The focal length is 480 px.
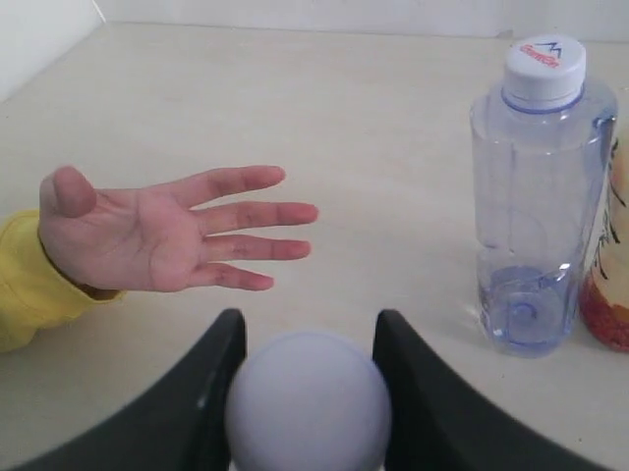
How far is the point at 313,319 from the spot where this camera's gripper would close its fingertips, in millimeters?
313

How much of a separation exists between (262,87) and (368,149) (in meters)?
0.237

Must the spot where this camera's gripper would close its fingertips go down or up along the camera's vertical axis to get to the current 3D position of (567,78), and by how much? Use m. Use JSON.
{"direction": "up", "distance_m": 0.089}

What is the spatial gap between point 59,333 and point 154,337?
0.111 m

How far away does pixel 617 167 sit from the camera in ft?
0.822

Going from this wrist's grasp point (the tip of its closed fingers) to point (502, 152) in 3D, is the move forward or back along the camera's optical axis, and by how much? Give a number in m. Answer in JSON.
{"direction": "forward", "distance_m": 0.105}

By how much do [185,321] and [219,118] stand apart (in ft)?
1.085

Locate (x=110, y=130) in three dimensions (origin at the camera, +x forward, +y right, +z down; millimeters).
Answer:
(745, -309, -132)

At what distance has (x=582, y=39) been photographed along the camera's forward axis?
59.1 cm

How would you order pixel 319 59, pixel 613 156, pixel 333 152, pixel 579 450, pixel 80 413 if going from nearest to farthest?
pixel 613 156, pixel 579 450, pixel 80 413, pixel 333 152, pixel 319 59

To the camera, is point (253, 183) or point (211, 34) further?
point (211, 34)

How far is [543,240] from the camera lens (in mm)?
258

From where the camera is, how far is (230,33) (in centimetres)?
87.2

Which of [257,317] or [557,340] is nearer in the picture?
[557,340]

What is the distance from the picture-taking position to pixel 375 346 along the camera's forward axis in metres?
0.111

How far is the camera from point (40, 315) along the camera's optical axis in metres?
0.393

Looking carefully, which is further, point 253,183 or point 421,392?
point 253,183

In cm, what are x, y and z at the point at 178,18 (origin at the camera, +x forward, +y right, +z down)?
(93.8, -25.9, -38.1)

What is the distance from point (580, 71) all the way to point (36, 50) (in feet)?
3.419

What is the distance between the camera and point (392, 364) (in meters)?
0.097

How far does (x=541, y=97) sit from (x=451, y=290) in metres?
0.235

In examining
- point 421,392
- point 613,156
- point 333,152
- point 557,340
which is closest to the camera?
point 421,392

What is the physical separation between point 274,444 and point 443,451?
37 millimetres

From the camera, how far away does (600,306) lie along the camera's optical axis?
1.091 ft

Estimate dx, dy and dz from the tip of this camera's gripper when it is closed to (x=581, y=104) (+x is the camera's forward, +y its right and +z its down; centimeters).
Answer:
(9.4, 11.8, -8.1)

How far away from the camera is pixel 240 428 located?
9.4 centimetres

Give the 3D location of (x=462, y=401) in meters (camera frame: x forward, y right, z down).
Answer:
(0.078, 0.024, 0.030)
